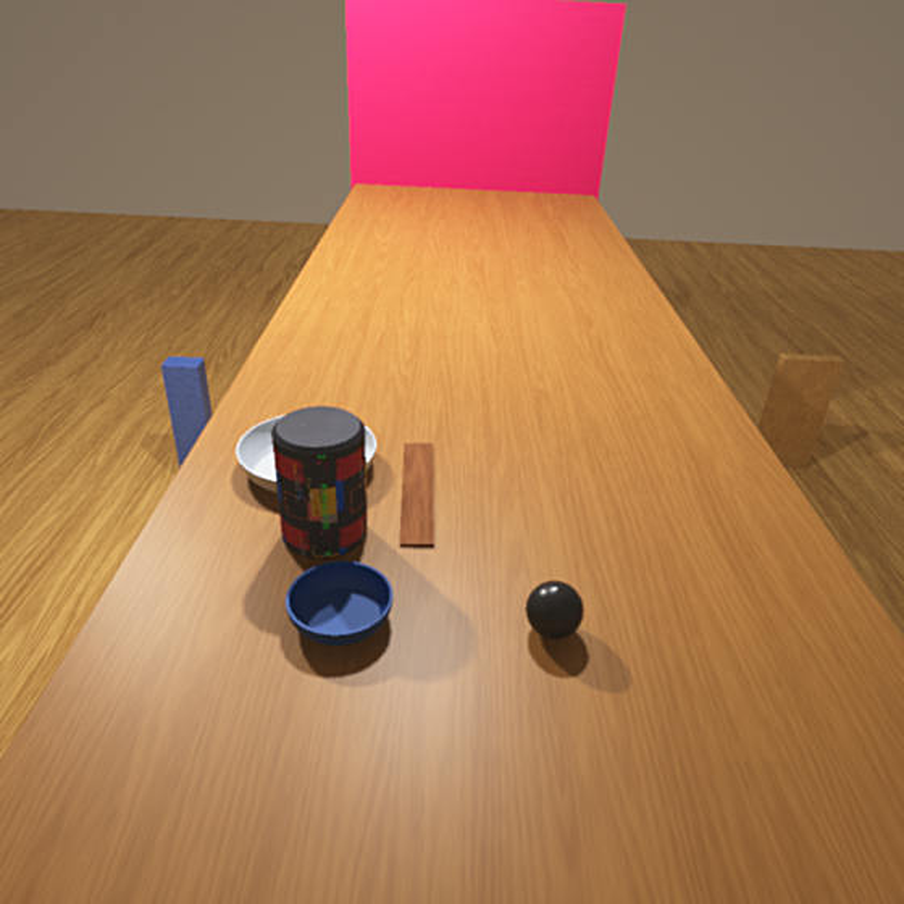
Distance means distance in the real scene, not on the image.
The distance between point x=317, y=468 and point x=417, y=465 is 188 millimetres.
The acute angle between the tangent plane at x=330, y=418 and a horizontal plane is 0°.
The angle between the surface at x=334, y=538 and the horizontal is 90°.
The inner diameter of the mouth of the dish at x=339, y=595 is 75 millimetres.
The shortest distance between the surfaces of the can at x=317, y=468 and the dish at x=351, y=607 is 27 millimetres.
